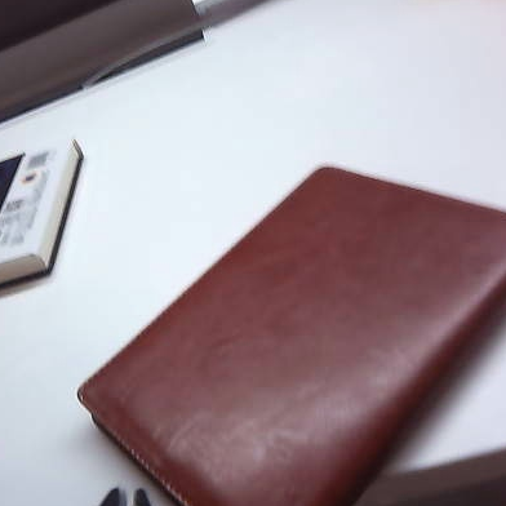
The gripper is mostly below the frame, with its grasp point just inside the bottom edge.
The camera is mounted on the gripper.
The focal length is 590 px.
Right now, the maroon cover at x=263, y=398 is seven inches from the gripper tips.
